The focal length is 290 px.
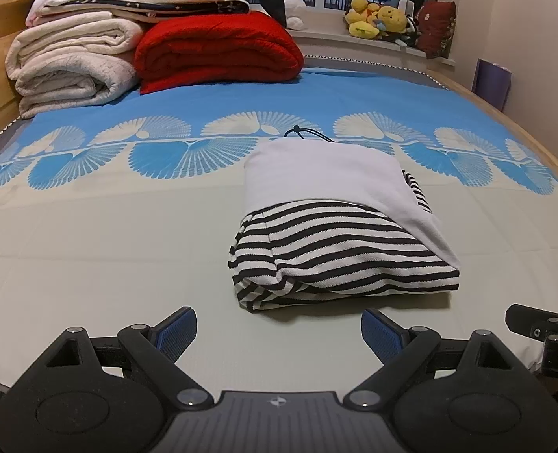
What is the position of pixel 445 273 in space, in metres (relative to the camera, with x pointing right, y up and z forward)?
(0.187, -0.051, 0.285)

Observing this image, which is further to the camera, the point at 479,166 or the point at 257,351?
the point at 479,166

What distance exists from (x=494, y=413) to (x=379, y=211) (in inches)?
11.72

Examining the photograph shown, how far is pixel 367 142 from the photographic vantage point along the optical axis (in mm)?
633

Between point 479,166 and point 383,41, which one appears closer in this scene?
point 479,166

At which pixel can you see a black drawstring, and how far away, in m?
(296,128), 0.650 m

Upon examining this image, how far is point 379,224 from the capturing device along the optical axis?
306mm

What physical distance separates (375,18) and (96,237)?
1.657 meters

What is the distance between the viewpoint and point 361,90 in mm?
945

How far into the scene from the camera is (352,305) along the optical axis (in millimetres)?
310

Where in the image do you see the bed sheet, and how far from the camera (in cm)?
(92, 253), 35.7 cm

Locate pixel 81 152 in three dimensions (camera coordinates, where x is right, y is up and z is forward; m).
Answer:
(-0.484, 0.187, 0.578)

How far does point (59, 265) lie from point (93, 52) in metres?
0.860

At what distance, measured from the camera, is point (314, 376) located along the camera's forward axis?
25.3 centimetres

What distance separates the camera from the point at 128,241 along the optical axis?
37.6 centimetres

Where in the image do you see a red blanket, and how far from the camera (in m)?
(218, 52), 0.821 m

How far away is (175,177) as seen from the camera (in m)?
0.501

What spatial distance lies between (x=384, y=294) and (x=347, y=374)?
0.096 m

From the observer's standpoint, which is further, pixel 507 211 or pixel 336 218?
pixel 507 211

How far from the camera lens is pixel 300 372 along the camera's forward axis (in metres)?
0.256
